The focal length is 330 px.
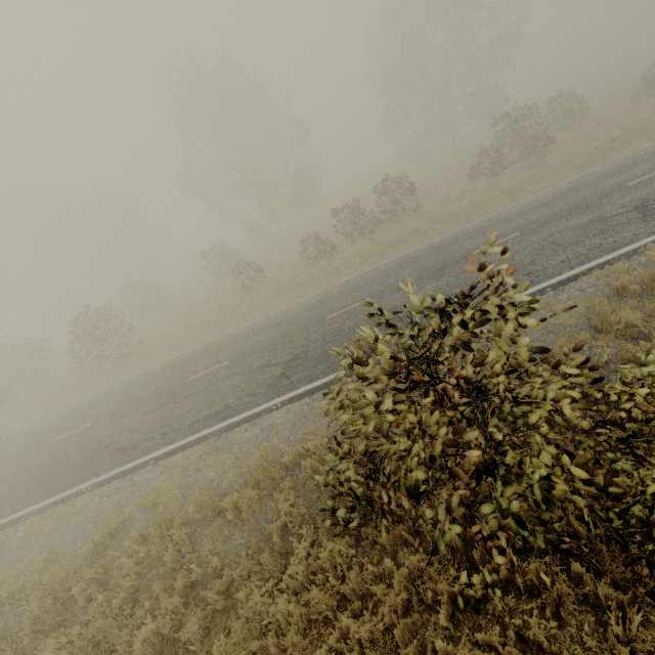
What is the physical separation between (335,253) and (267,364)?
35.5 ft

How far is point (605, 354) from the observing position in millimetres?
5742

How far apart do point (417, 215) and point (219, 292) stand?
15107mm

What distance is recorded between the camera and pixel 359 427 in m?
3.51

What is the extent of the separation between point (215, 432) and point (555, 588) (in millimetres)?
7779

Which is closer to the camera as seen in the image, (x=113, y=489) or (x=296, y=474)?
(x=296, y=474)

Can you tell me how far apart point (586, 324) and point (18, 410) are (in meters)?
26.5

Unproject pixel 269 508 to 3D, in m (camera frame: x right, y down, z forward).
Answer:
(-1.11, 3.47, 6.29)

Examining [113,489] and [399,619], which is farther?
[113,489]

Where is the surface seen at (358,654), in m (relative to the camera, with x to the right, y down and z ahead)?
(0.38, 3.96, 3.96)

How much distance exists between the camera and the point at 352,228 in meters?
20.3

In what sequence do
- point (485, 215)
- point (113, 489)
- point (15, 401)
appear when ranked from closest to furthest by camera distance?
point (113, 489) < point (485, 215) < point (15, 401)

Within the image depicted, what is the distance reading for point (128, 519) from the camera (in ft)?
24.5

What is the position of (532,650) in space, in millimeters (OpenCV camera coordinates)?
(2224, 3499, 3549)

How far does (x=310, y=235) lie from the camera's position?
65.0 feet

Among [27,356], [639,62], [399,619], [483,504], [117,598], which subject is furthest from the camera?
[639,62]

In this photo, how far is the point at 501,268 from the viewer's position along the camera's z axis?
151 inches

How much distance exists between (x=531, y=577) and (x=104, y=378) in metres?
20.2
